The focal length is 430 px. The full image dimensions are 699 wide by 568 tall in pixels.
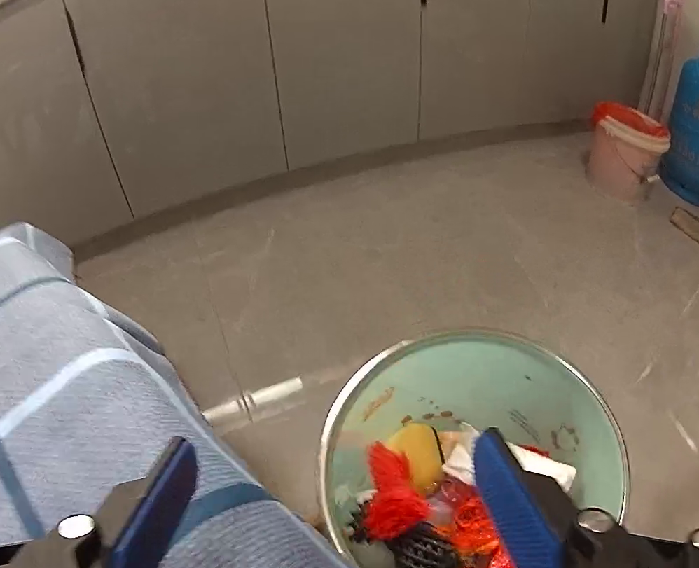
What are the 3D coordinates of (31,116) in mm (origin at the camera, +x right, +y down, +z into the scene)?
(-689, -392, 715)

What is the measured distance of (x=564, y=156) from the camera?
4.489 feet

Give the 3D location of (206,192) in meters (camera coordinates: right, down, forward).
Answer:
(-0.365, -0.241, 1.064)

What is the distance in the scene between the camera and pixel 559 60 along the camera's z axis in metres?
1.229

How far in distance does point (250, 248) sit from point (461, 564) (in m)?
0.888

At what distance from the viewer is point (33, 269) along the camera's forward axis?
25.6 cm

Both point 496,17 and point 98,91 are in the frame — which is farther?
point 496,17

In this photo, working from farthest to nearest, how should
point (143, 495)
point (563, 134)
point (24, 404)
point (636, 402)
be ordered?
point (563, 134)
point (636, 402)
point (24, 404)
point (143, 495)

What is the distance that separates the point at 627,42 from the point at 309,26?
4.346 feet

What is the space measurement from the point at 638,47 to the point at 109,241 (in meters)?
2.067

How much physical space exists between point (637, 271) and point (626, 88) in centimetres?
104.7

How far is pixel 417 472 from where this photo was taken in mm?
347

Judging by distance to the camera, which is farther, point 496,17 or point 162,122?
point 496,17

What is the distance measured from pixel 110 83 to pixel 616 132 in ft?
4.283

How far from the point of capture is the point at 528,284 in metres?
0.921

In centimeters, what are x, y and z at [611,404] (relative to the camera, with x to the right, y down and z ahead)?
(49.7, 21.4, 68.7)

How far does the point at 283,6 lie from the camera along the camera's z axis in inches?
32.70

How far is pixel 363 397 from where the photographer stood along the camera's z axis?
0.292 m

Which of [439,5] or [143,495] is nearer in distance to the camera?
[143,495]

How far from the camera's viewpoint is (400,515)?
27.6 cm

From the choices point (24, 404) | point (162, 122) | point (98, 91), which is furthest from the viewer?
point (162, 122)

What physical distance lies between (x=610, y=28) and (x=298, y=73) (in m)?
1.223

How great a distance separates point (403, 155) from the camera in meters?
1.260
